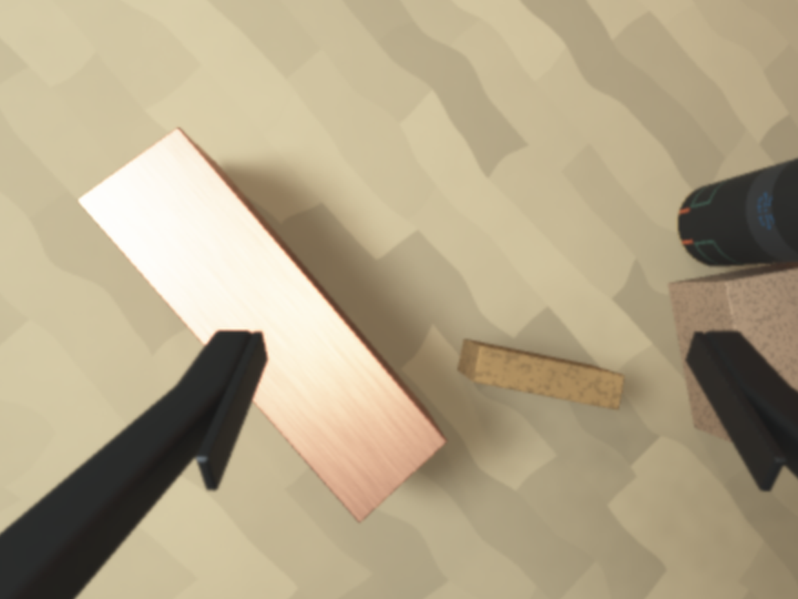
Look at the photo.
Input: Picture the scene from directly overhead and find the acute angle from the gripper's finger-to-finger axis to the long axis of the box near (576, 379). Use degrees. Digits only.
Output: 12
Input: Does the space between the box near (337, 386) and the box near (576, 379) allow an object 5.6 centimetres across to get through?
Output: no
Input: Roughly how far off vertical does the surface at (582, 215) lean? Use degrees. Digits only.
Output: 90
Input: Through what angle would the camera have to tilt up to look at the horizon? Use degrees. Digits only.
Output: 85
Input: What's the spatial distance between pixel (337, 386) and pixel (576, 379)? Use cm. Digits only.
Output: 12.5
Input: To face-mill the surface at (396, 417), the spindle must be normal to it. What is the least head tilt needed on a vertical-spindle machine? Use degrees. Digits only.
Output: 0
